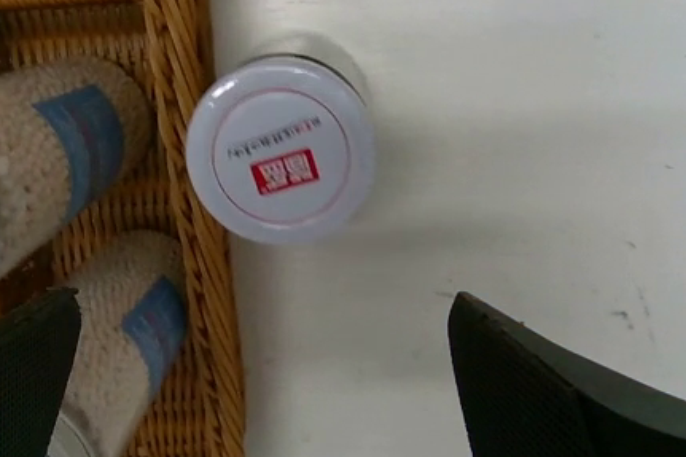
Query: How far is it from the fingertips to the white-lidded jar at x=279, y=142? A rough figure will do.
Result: 0.07m
